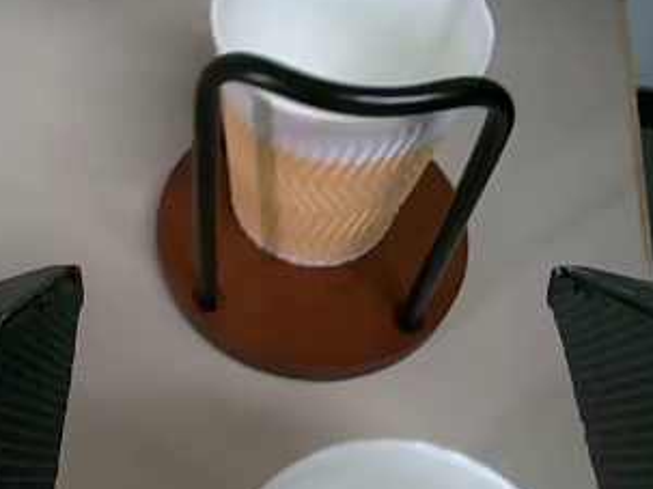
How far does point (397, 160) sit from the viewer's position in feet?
0.75

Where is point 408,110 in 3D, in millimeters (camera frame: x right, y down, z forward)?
(16, -28, 177)

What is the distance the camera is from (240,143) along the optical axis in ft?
0.77

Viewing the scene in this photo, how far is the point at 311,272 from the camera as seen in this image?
28.2 cm

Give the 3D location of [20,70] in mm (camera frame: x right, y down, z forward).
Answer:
(-118, -68, 317)

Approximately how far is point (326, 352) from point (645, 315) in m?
0.19

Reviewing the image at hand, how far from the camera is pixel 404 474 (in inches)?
7.35

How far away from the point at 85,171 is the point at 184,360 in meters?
0.08

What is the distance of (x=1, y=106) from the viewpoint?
0.31 m

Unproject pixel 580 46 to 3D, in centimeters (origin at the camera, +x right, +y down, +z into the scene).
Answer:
(10.2, -8.0, 35.4)

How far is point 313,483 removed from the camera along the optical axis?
18.6 cm

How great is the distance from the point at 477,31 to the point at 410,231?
0.283 ft

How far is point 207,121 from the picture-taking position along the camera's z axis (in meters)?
0.20

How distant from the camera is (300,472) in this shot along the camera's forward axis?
0.18m

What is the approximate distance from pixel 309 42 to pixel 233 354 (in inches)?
3.93

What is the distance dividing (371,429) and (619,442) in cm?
17.9

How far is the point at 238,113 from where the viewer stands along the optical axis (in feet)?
0.73
